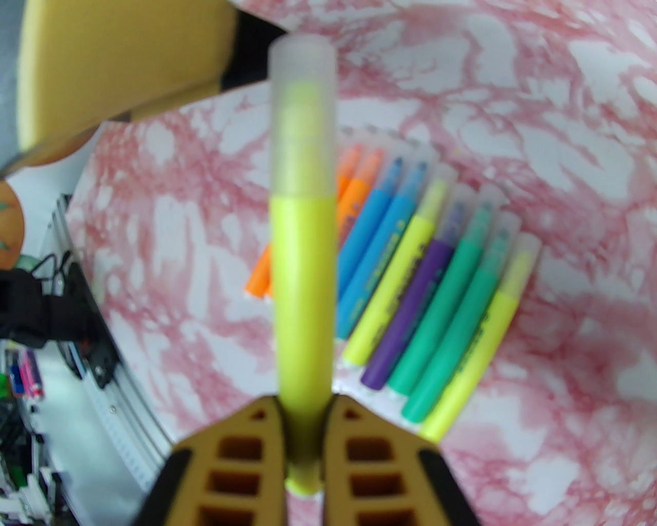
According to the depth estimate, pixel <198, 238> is twenty-nine centimetres from the camera.
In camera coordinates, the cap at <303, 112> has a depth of seven centimetres.
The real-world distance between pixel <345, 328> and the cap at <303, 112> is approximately fifteen centimetres.
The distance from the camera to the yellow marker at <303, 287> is seven centimetres.
